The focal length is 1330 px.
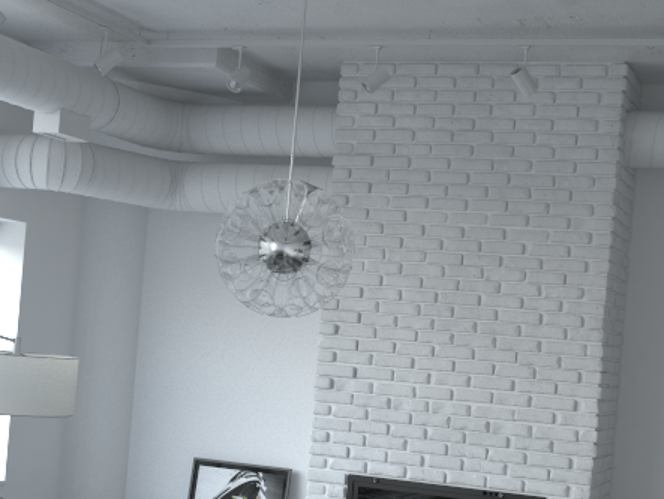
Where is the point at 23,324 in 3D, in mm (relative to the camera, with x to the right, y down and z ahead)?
(-1885, 461, 8179)

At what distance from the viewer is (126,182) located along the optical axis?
26.1 ft

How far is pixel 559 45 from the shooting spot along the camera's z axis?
6600mm

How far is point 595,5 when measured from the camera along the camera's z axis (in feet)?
20.1

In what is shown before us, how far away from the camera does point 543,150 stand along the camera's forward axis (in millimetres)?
7295

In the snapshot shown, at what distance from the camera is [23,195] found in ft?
26.7

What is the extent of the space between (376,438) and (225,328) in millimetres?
1544

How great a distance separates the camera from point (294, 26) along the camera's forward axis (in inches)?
278

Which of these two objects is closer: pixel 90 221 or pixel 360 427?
pixel 360 427

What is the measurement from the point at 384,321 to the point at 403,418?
565 mm

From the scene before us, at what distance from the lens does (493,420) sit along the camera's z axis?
7268 mm

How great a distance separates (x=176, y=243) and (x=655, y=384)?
324 cm

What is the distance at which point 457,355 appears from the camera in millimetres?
7369

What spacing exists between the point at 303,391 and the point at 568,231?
2.10m

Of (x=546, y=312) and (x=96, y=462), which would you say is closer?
(x=546, y=312)

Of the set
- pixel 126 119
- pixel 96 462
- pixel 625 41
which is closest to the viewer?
pixel 625 41

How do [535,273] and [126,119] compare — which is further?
[126,119]

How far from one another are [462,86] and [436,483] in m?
2.23

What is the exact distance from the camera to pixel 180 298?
874cm

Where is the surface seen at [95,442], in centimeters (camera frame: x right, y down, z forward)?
(-154, 126, 863)

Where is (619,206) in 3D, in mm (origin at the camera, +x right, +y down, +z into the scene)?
(1576, -237, 7253)

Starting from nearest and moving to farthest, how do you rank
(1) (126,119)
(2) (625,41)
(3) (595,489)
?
(2) (625,41) < (3) (595,489) < (1) (126,119)

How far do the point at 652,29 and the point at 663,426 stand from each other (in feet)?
7.68
